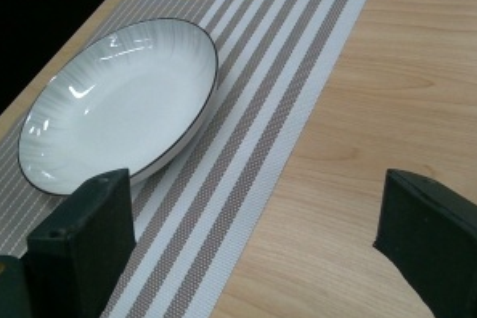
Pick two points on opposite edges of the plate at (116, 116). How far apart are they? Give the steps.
True size ≈ 17.3 cm
Edges: (42, 188), (201, 29)
Size in the image = √((201 − 42)² + (188 − 29)²) = 225 px
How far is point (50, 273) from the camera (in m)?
0.07
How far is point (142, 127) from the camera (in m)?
0.29
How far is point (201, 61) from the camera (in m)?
0.29
